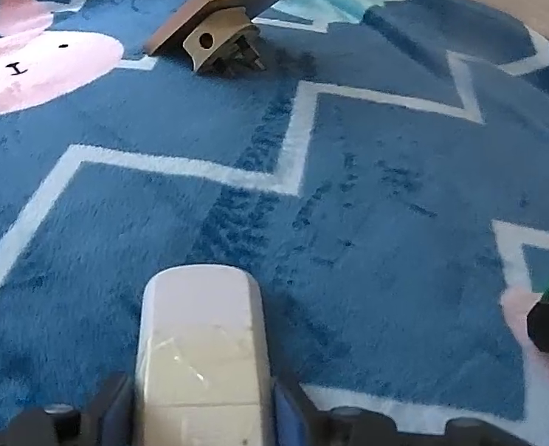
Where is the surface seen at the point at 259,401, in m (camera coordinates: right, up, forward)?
(-0.003, -0.046, 0.139)

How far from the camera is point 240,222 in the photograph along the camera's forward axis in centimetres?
23.0

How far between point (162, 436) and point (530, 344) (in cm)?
14.1

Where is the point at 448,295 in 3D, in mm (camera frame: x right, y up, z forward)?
(69, -28, 208)

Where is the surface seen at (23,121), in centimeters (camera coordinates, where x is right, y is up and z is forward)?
(-14.0, 5.9, 28.5)

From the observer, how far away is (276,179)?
0.842 feet

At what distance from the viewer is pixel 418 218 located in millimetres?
244

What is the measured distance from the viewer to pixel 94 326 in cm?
18.0

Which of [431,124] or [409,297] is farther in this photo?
[431,124]

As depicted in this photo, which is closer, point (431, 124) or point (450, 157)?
point (450, 157)

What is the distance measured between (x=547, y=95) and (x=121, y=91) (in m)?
0.303

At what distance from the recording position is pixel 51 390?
0.520 feet

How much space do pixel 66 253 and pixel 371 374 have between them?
0.125 m

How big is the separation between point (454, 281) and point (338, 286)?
0.162 feet

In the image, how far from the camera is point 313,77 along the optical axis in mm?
349

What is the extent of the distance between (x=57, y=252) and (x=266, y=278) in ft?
0.272

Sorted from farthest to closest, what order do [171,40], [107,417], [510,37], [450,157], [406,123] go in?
[510,37]
[171,40]
[406,123]
[450,157]
[107,417]

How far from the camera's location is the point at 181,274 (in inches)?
7.14

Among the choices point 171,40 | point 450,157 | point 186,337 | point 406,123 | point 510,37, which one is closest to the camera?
point 186,337

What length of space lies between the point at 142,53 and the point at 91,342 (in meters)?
0.250

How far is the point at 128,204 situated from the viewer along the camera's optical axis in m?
0.234

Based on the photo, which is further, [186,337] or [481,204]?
[481,204]

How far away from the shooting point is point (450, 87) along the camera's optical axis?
14.04 inches
